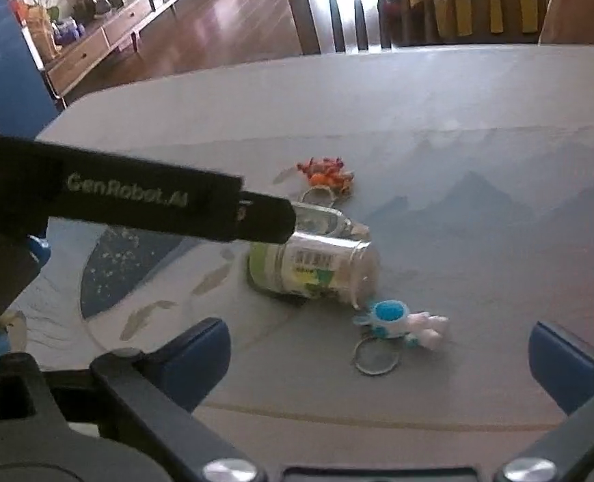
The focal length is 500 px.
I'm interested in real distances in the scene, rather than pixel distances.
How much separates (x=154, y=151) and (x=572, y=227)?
1.421ft

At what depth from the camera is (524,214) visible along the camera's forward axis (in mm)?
348

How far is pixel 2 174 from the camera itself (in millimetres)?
105

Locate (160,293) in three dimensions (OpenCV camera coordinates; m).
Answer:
(-0.107, 0.042, 0.391)

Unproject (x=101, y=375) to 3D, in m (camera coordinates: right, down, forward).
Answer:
(-0.035, 0.024, 0.084)

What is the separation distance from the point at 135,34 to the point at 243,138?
2991 millimetres

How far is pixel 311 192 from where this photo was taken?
42.1 cm

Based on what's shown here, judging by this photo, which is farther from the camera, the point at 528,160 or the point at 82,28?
the point at 82,28

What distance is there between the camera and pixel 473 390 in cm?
26.9

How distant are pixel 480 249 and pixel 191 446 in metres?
0.308

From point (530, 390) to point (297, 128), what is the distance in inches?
13.47

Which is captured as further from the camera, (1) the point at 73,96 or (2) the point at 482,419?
(1) the point at 73,96

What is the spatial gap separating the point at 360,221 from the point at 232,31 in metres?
2.981

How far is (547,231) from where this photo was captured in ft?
1.091

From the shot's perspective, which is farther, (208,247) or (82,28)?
(82,28)

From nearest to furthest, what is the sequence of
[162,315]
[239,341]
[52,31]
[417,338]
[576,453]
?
[576,453] < [417,338] < [239,341] < [162,315] < [52,31]

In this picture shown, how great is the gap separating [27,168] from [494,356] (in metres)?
0.261

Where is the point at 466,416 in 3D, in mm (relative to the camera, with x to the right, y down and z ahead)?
(90, 98, 259)

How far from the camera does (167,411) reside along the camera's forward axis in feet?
0.244

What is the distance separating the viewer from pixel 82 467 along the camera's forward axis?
59 mm

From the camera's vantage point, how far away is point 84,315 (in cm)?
39.7

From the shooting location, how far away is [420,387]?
0.281 meters

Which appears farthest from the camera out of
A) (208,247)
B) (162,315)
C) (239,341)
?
(208,247)
